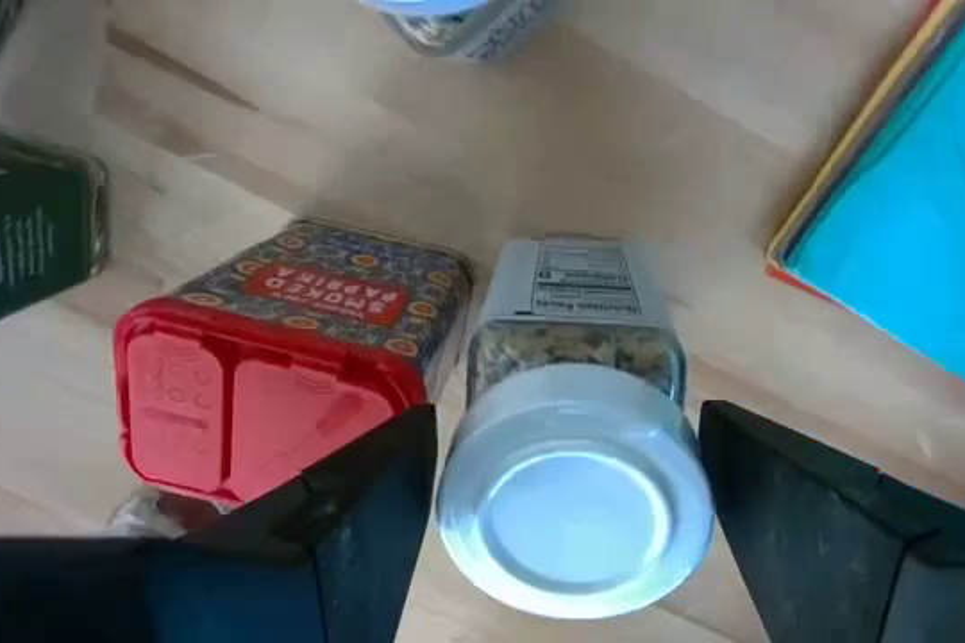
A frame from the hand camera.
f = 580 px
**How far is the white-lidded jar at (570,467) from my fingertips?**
About 0.023 m from the white-lidded jar at (570,467).

